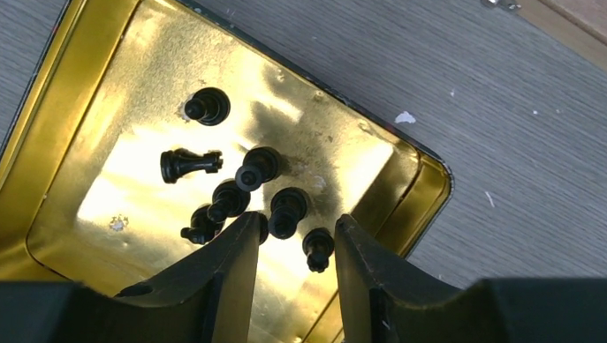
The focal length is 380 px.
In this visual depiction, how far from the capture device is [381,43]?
196 mm

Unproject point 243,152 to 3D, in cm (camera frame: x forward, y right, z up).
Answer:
(20.5, -3.2, 1.0)

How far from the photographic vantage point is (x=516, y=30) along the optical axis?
0.631ft

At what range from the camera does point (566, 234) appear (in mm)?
209

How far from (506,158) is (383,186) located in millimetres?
67

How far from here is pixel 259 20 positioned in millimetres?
196

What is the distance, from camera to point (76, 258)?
218 millimetres

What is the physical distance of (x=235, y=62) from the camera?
0.197 m

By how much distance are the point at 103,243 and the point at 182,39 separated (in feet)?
0.402

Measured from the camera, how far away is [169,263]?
0.217 metres

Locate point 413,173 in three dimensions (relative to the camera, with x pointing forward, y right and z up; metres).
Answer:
(0.203, 0.059, -0.001)

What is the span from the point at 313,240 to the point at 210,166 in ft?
0.221

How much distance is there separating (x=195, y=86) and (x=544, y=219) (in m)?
0.202

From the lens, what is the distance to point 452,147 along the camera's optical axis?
204mm

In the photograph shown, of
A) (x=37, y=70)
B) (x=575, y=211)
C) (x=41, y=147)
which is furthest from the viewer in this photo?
(x=575, y=211)

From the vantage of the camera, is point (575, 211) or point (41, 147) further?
point (575, 211)

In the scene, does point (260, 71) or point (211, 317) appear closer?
point (211, 317)

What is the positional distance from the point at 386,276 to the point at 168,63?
165mm

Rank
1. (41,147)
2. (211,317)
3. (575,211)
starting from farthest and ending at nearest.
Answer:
(575,211) > (41,147) > (211,317)

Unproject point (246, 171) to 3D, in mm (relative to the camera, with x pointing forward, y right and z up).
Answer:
(177, -26, 0)

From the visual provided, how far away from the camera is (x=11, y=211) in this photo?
189mm

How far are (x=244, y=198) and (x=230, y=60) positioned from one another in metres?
0.072

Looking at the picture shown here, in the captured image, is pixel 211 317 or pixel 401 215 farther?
pixel 401 215
